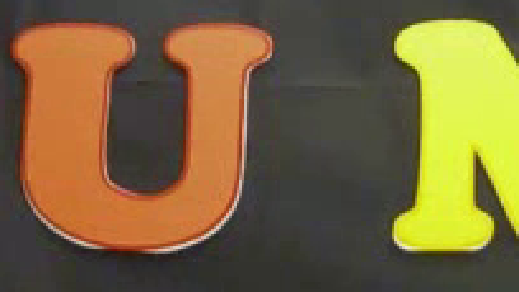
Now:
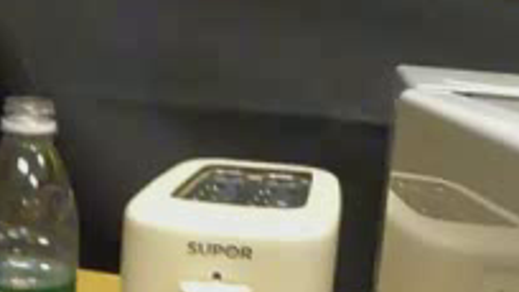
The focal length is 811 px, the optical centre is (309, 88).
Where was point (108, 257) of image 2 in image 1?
out of view
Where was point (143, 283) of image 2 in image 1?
out of view
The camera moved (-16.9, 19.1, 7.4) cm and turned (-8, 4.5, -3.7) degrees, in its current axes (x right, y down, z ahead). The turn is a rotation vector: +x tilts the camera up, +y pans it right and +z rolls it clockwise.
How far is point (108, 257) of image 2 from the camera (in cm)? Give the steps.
Same point in image 1: out of view, so can't triangulate
Depth by eye ≈ 76.7 cm
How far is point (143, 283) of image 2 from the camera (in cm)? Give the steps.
Same point in image 1: out of view, so can't triangulate
Depth by eye ≈ 40.5 cm
